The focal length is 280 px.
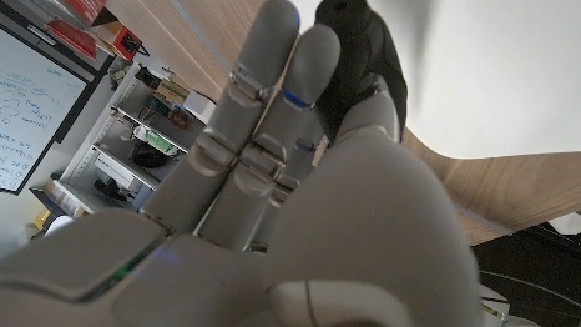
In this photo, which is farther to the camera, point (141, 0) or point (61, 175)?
point (61, 175)

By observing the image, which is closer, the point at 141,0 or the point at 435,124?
the point at 435,124

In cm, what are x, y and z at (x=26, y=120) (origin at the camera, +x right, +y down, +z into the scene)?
(-147.8, -21.3, 170.4)

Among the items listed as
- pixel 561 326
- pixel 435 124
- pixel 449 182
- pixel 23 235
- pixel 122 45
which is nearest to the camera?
pixel 435 124

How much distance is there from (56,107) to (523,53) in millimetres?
2247

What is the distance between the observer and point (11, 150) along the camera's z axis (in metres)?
1.691

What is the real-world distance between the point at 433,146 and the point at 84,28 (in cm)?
27.5

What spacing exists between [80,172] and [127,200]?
0.380m

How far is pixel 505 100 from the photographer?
0.536 ft

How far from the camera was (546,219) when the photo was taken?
28.0cm

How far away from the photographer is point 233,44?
35.7 cm

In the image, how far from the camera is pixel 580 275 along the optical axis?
1.341 metres

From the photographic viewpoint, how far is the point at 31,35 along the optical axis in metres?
1.618

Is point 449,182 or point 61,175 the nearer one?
point 449,182

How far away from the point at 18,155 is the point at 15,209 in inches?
19.98

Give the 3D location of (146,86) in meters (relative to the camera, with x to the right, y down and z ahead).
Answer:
(-1.058, -0.515, 2.199)

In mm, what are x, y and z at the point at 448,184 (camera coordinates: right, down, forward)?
(209, 26, 349)

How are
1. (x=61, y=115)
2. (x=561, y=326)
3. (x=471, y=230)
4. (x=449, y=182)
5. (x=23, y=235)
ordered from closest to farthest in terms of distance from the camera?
(x=449, y=182)
(x=471, y=230)
(x=561, y=326)
(x=61, y=115)
(x=23, y=235)

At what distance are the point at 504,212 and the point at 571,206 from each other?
0.091 meters

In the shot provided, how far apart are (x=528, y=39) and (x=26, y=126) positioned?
225.6cm

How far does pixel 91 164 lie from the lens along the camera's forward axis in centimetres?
208.7

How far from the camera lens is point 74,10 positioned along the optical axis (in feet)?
0.635

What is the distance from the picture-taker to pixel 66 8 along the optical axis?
191mm
